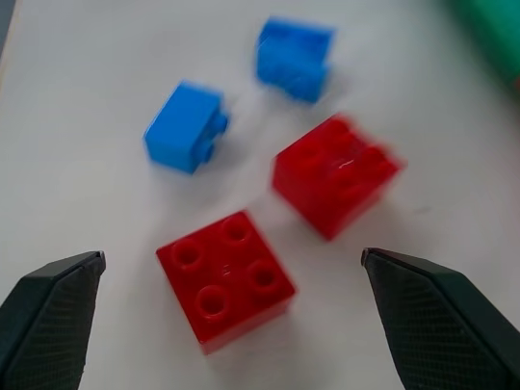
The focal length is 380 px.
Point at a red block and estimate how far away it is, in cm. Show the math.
Pixel: (230, 284)
Endpoints: (180, 302), (274, 257)
Span in pixels = sqrt((274 - 180)**2 + (302 - 257)**2) = 104 px
Physical span ~ 3.0 cm
Depth = focal length * physical span / span in pixels = 380 * 3.0 / 104 = 11.0 cm
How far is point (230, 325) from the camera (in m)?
0.104
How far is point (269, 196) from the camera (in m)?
0.154
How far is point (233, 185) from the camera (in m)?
0.159
